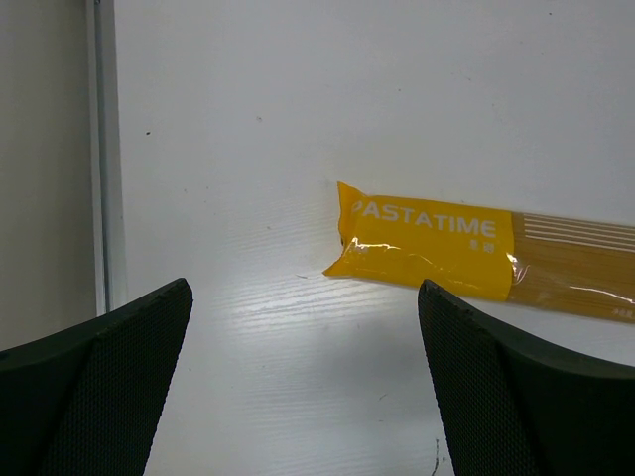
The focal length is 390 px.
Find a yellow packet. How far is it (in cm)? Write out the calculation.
Pixel: (407, 242)
Edges: (339, 230), (508, 256)
Span in the image = sqrt((508 - 339)**2 + (256 - 230)**2) = 171 px
Real span ~ 14.2 cm
Distance = focal length * real span / span in the image = 390 * 14.2 / 171 = 32.4 cm
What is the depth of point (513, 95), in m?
0.376
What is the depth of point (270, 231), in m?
0.375
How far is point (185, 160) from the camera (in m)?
0.399
